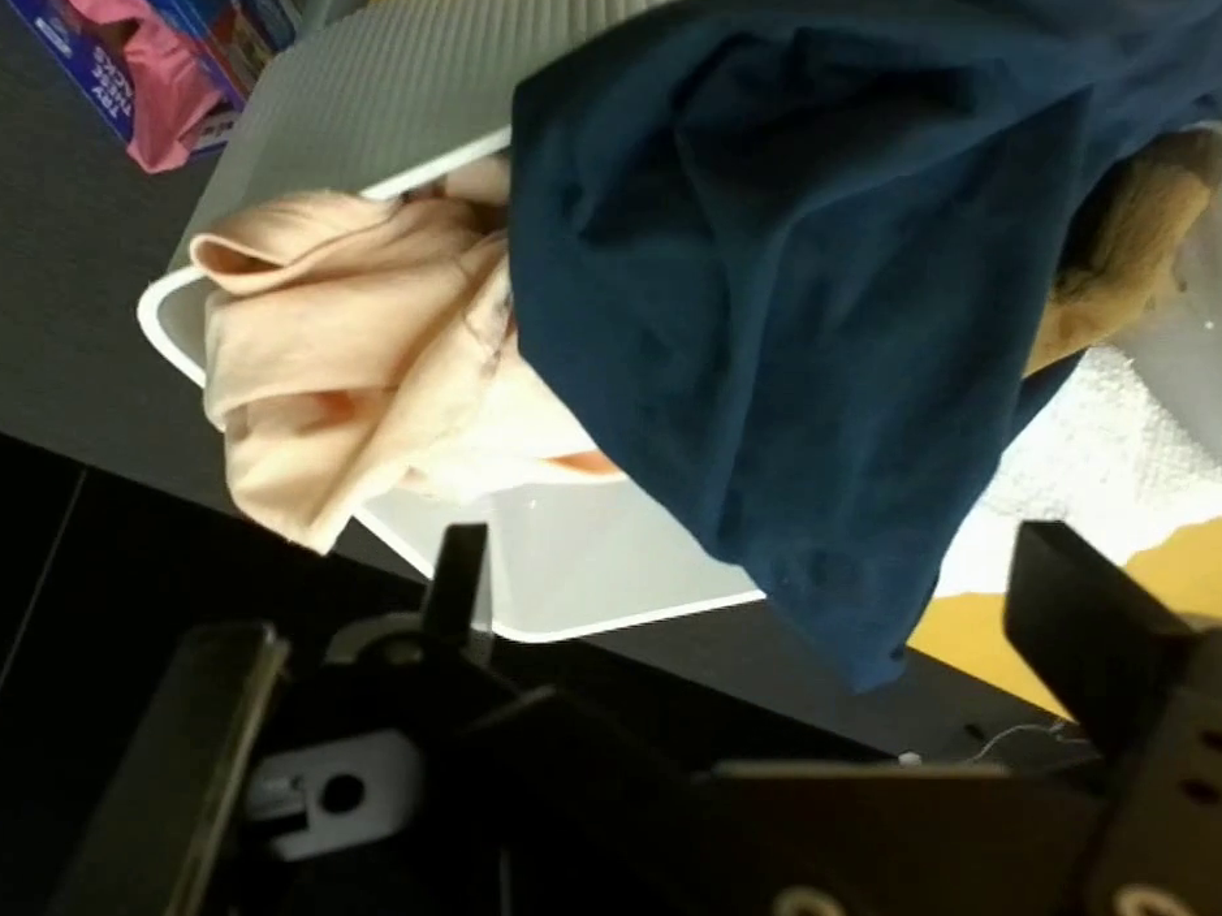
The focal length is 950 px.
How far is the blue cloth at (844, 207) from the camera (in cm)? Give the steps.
Physical size ≈ 13.2 cm
Edge pixels: (582, 48), (1036, 325)
Size in the image = sqrt((1036 - 582)^2 + (325 - 48)^2) = 532 px
Distance from the camera = focal length * physical size / size in the image = 950 * 13.2 / 532 = 23.6 cm
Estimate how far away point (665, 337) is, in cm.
24.9
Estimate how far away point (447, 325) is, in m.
0.28
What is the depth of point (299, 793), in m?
0.10
